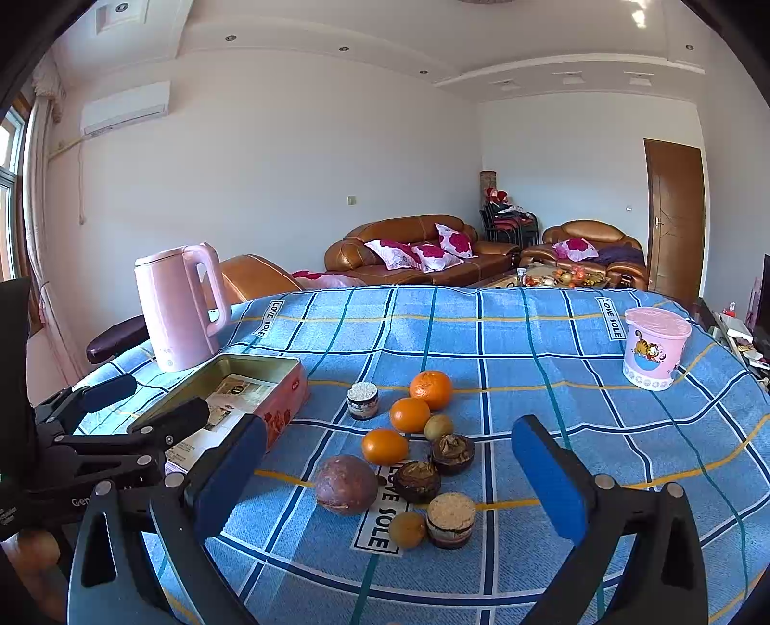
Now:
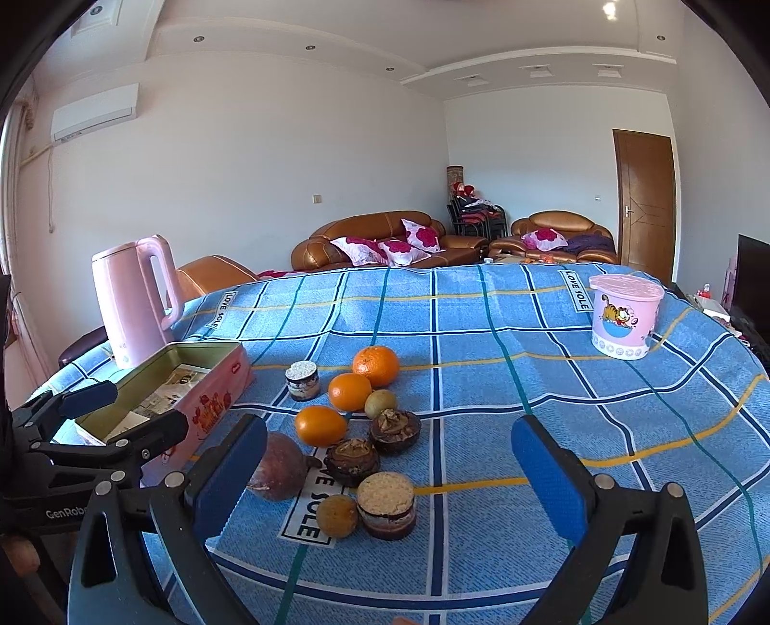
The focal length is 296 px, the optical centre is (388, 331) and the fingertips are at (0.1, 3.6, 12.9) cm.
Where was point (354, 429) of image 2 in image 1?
[415, 449]
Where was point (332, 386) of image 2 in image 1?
[395, 410]
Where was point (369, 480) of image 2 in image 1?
[438, 500]
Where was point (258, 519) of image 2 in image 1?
[331, 533]
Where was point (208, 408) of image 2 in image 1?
[270, 425]
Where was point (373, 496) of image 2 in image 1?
[442, 514]
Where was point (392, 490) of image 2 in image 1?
[457, 508]
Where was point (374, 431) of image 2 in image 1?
[435, 454]
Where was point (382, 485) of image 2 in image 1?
[449, 504]
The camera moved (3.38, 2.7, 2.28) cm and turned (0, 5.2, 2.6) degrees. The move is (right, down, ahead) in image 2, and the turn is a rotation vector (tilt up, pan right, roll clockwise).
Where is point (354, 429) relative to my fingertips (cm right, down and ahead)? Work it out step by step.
Same point in image 1: (415, 449)
Lens distortion: too large to triangulate
Depth by eye ~ 23.6 cm
Right of the camera ~ -2.8 cm
Down from the camera ~ 8.2 cm
From the fingertips = (right, down, depth) - fingertips = (-2.8, 8.2, 23.6) - (0.1, 3.6, 12.9) = (-2.9, 4.6, 10.7) cm
Would the fingertips close on that exact spot? no
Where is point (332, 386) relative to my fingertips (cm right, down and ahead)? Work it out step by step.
Same point in image 1: (395, 410)
Lens distortion: small
Corrected for the turn = (395, 410) rotated by (0, -5.2, -2.6) degrees = (372, 410)
Parallax in x = 372 - 332 = 40 px
Pixels from centre = 372 - 388 = -16 px
Depth = (focal length * move right - pixels from centre * move ahead) / parallax = (296 * 3.38 - (-16) * 2.28) / 40 = (1000.48 - (-36.48)) / 40 = 1036.96 / 40 = 25.9 cm
Right of the camera ~ -5.0 cm
Down from the camera ~ 5.0 cm
From the fingertips = (right, down, depth) - fingertips = (-5.0, 5.0, 25.9) - (0.1, 3.6, 12.9) = (-5.1, 1.4, 13.0) cm
Would the fingertips close on that exact spot? no
